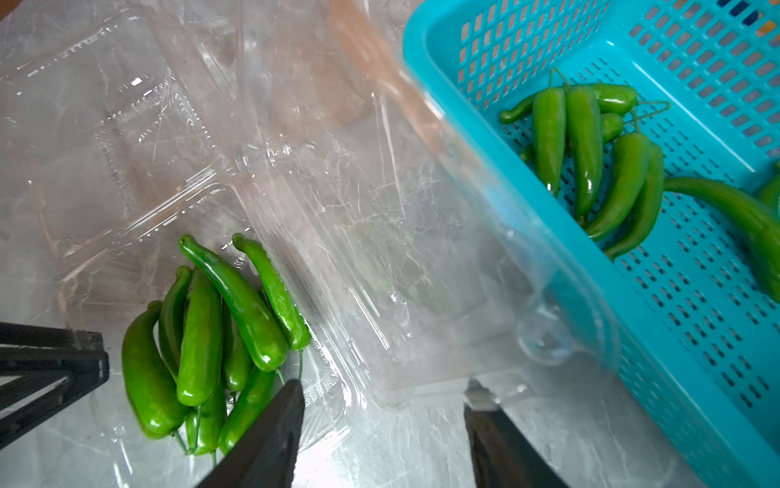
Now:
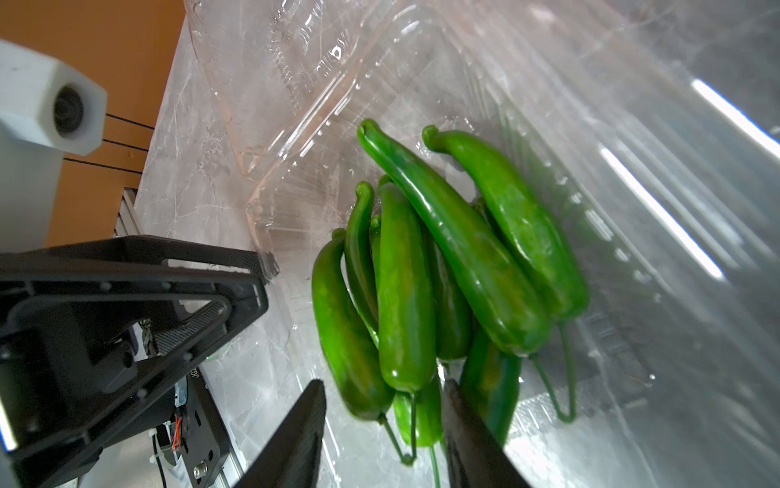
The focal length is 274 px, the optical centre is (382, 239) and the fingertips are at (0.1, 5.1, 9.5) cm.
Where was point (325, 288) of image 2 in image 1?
[136, 347]
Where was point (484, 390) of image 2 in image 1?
[249, 398]
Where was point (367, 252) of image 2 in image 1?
[177, 319]
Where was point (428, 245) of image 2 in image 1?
[222, 313]
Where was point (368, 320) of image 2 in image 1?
[172, 366]
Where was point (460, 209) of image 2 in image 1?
[245, 290]
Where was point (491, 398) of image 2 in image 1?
[252, 402]
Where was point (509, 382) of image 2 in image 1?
[266, 391]
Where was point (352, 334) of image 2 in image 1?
[155, 377]
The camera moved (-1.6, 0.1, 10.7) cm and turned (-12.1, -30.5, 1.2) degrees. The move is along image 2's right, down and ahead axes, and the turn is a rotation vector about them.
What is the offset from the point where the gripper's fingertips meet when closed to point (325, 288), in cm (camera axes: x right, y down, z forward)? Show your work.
Match in image 1: (136, 347)
Lens distortion: small, but non-square pixels can throw off triangulation
Depth by eye ≈ 12.6 cm
Right of the camera ≈ -2.6 cm
Down from the camera ≈ 2.1 cm
From the fingertips = (right, down, depth) - fingertips = (-2.6, 2.1, 12.6) - (0.1, 5.1, 9.5) = (-2.7, -3.0, 3.1) cm
Between the fingers? no
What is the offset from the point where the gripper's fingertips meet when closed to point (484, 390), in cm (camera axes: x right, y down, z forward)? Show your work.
Match in image 1: (249, 398)
Lens distortion: small
Without the rotation = (249, 398) rotated by (12.1, 30.5, -1.2) degrees = (411, 318)
Shift in x = 411 - 484 = -73 px
Pixels from centre = 411 - 382 = 29 px
Depth = (focal length × move right - pixels from centre × move ahead) / shift = (274 × (-1.6) - 29 × 10.7) / (-73) = (-438.4 - 310.3) / (-73) = -748.7 / (-73) = 10.3 cm
Right of the camera ≈ 3.8 cm
Down from the camera ≈ 5.4 cm
From the fingertips = (right, down, depth) - fingertips = (3.8, 5.4, 10.3) - (0.1, 5.1, 9.5) = (3.7, 0.3, 0.8) cm
Between the fingers? maybe
